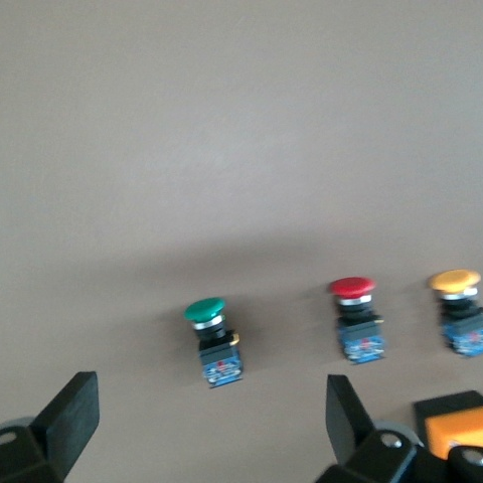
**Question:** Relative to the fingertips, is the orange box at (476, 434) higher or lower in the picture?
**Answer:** The orange box at (476, 434) is lower in the picture.

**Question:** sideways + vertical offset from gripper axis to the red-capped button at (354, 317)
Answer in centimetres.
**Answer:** Move the gripper 12.0 cm right and 3.5 cm down.

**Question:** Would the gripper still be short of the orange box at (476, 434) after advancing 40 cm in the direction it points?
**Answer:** No

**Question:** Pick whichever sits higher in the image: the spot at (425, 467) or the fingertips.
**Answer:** In the image, the fingertips appear higher than the spot at (425, 467).

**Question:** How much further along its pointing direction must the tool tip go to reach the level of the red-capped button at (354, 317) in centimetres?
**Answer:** Looks like 20.4 cm.

